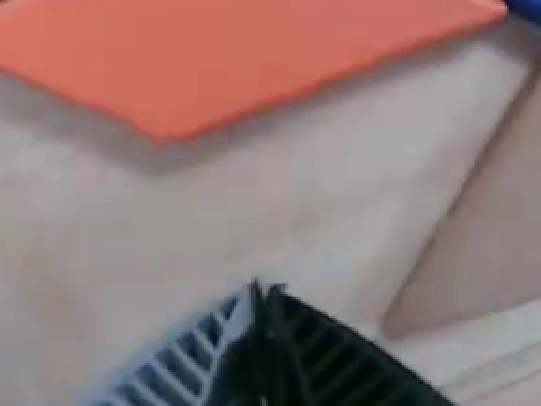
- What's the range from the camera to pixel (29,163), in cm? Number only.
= 12.0
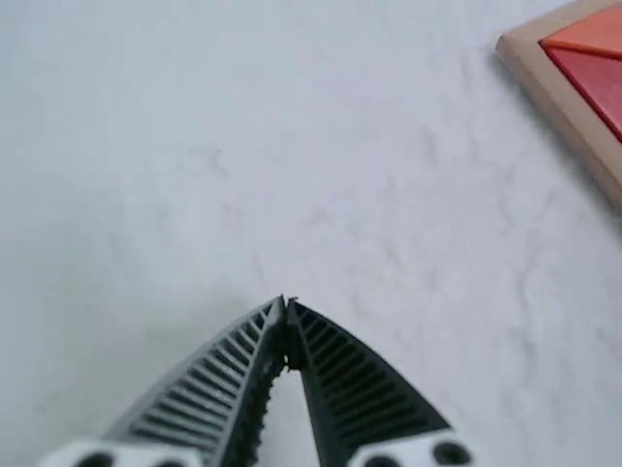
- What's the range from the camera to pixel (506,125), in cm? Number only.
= 16.9
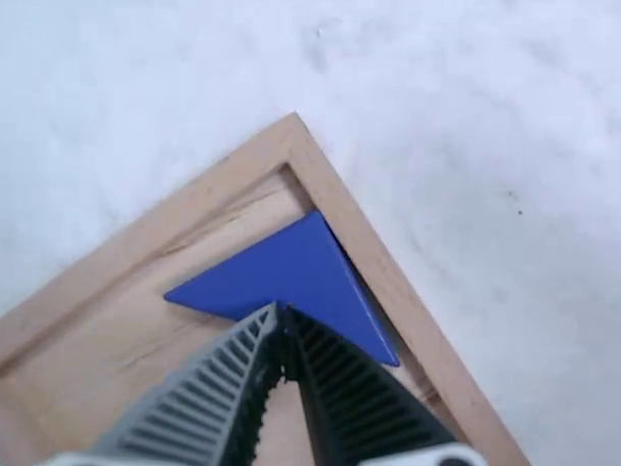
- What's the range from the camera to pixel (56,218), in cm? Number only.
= 13.0
